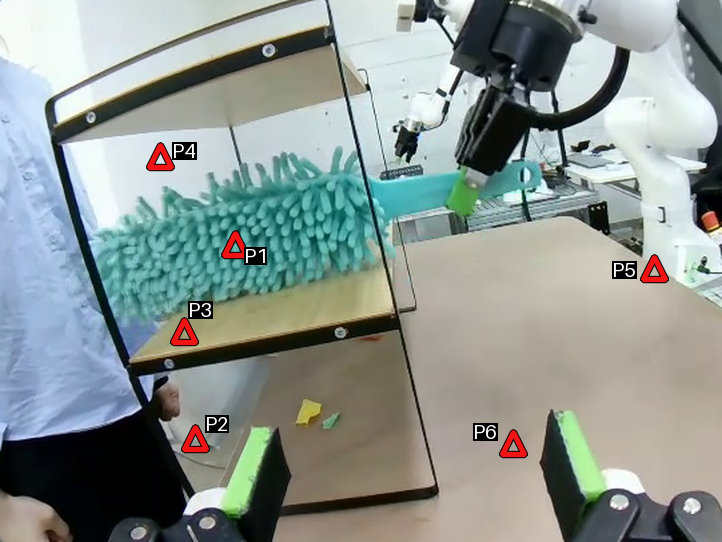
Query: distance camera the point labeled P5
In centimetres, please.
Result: 65.4 centimetres
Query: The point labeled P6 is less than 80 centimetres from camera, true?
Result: yes
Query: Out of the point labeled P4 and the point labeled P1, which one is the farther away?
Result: the point labeled P4
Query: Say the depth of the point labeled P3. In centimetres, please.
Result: 35.9 centimetres
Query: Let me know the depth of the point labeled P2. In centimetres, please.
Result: 208.7 centimetres
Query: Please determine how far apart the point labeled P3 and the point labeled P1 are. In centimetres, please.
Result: 8.2 centimetres
